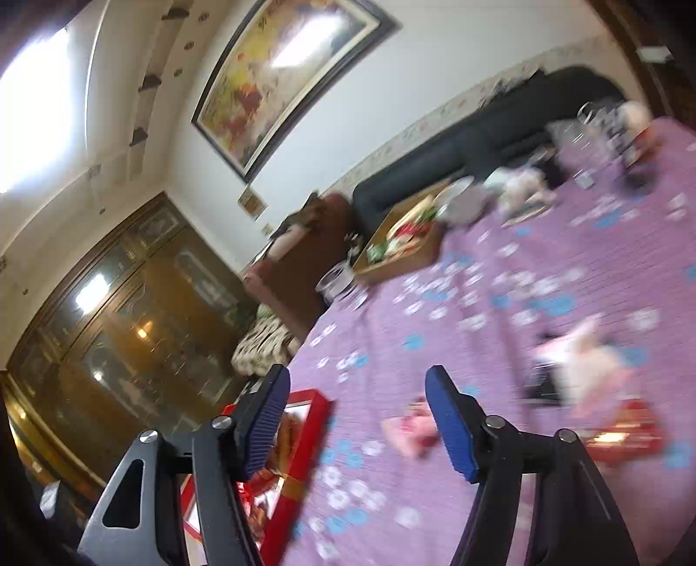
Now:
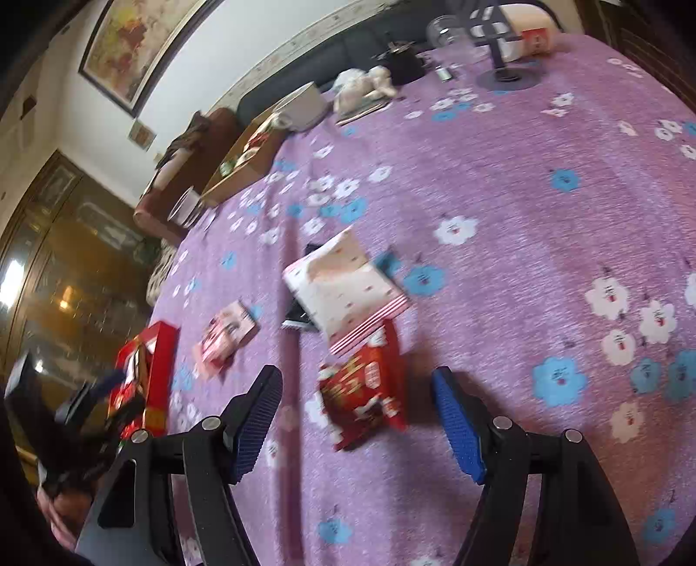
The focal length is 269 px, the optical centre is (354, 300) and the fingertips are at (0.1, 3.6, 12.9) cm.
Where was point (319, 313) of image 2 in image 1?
[581, 387]
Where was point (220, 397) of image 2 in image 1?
[421, 477]
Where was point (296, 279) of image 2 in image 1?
[566, 357]
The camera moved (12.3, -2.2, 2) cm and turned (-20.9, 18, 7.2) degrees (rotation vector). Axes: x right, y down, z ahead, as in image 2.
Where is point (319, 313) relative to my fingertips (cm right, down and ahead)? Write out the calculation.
Match in image 1: (581, 387)
Lens distortion: too large to triangulate
Estimated depth ≈ 15.3 cm
Right of the camera = (x - centre x) · depth / focal length = (319 - 354) · 15.3 / 269 = -2.0 cm
Down from the camera = (y - centre y) · depth / focal length = (313 - 300) · 15.3 / 269 = 0.7 cm
From the fingertips = (right, down, depth) - fingertips = (-2.0, 0.7, 15.3) - (0.1, 3.6, 12.9) = (-2.1, -2.9, 2.4) cm
Would closing now pinch that exact spot? no
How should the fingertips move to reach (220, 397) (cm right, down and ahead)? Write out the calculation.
Match in image 1: (421, 477)
Lens distortion: too large to triangulate
Estimated depth ≈ 20.9 cm
Right of the camera ≈ -12.1 cm
Down from the camera ≈ 8.8 cm
From the fingertips = (right, down, depth) - fingertips = (-12.1, 8.8, 20.9) - (0.1, 3.6, 12.9) = (-12.2, 5.2, 8.0) cm
Would closing now pinch that exact spot? no
